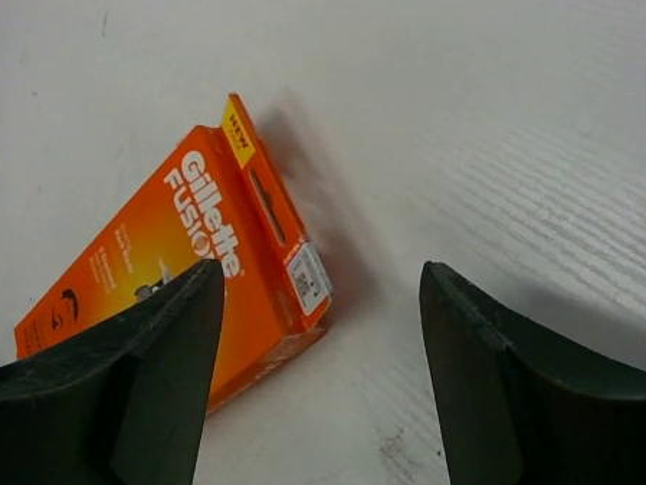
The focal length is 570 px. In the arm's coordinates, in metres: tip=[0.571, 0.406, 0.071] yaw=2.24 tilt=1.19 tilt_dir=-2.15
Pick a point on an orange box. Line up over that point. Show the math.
Orange box: at (215, 202)
Going straight down, the gripper lands at: (416, 275)
Error right in the image ≈ -0.073 m
Error up in the image ≈ 0.030 m
Image right, in the arm's axes = (cos(yaw), sin(yaw)) = (cos(2.24), sin(2.24)) = (-0.620, 0.784)
Image up, in the arm's axes = (-sin(yaw), cos(yaw)) = (-0.784, -0.620)
Move = error right · image right + error up · image up = -0.073 · (-0.620, 0.784) + 0.030 · (-0.784, -0.620) = (0.022, -0.076) m
New position = tip + move = (0.571, 0.406) + (0.022, -0.076) = (0.593, 0.330) m
Length of the move = √(0.022² + (-0.076)²) = 0.079 m
Already lined up (within 0.02 m)? 0.079 ≥ 0.02, so no
